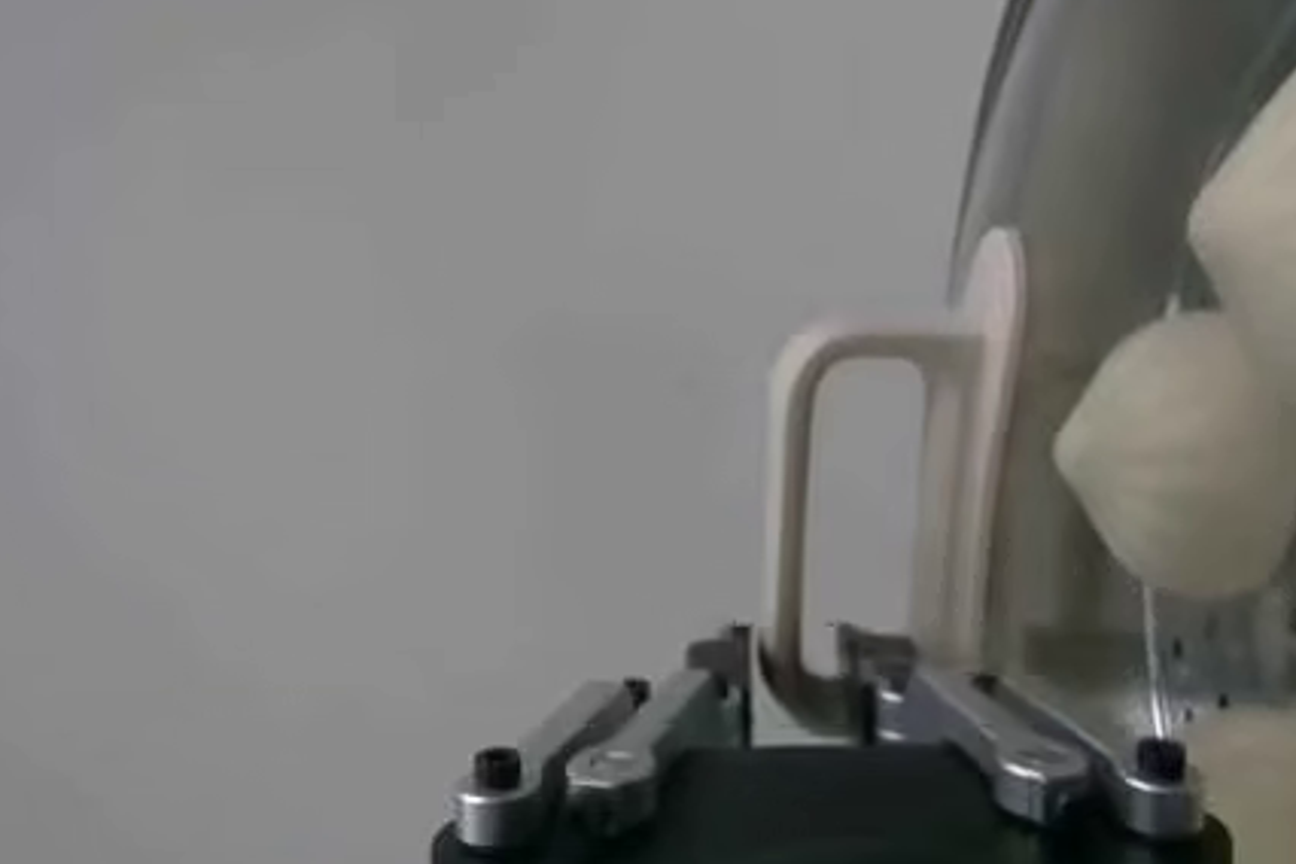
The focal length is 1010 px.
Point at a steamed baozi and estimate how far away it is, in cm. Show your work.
Location: (1178, 445)
Edge pixels: (1108, 360), (1273, 571)
Size in pixels = √((1273 - 1108)² + (571 - 360)²) = 268 px
True size ≈ 7.5 cm
Distance = focal length · true size / size in pixels = 1010 · 7.5 / 268 = 28.3 cm
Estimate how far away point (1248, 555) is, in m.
0.270
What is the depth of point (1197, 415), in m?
0.256
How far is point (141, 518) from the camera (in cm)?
56.8
